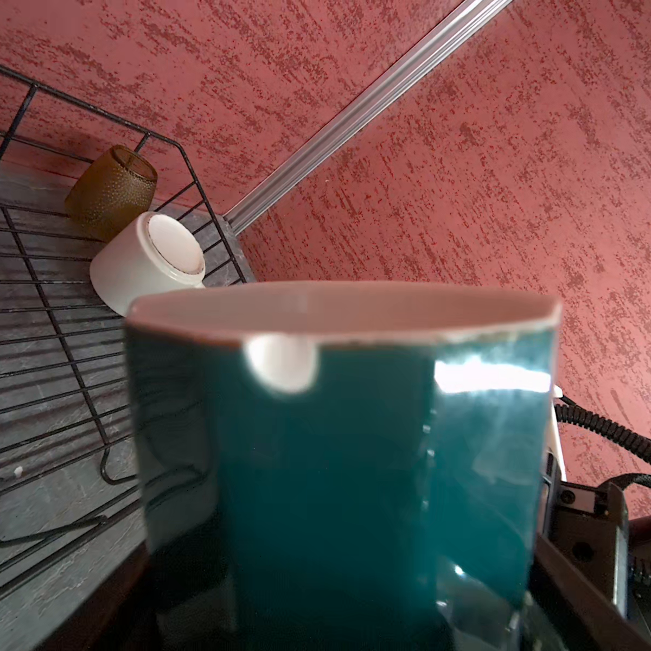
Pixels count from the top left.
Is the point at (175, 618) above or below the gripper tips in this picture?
In the picture, the point at (175, 618) is below the gripper tips.
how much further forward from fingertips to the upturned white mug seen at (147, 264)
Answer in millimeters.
278 mm in the pointing direction.
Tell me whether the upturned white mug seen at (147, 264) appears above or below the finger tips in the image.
In the image, the upturned white mug seen at (147, 264) is above the finger tips.
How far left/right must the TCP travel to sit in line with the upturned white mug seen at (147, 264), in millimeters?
Around 178 mm left.
